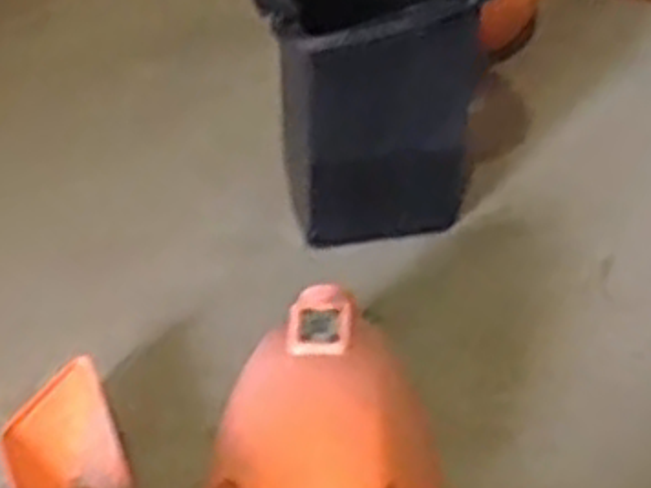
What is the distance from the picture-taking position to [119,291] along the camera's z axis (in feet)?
4.572

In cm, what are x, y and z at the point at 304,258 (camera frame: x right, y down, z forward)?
(-2.5, 1.8, 134.3)

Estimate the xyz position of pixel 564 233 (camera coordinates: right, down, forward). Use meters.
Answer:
(0.303, -0.014, 1.429)

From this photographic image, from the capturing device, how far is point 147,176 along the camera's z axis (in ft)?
5.126

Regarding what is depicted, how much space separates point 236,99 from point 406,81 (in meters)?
0.472

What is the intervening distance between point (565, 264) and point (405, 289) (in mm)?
216

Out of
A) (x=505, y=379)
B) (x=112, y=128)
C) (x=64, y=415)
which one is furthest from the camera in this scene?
(x=112, y=128)

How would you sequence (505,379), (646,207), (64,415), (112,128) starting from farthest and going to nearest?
(112,128), (646,207), (505,379), (64,415)

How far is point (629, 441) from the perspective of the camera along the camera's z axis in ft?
3.989

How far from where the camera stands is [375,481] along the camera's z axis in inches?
35.04

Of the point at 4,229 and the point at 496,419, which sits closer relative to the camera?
the point at 496,419

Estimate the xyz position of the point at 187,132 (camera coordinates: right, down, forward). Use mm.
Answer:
(-199, -160, 1619)

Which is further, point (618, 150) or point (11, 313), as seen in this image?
point (618, 150)

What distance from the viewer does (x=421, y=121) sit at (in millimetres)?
1268

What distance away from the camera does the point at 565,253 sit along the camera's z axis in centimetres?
140.7

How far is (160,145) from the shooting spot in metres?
1.612

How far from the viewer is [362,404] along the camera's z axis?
0.939 m

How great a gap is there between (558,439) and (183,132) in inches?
28.40

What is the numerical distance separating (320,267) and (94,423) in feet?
1.137

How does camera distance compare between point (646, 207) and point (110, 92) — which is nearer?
point (646, 207)

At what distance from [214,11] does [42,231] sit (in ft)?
1.838

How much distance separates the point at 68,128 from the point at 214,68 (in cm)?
24.0

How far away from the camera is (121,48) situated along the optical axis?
6.095ft
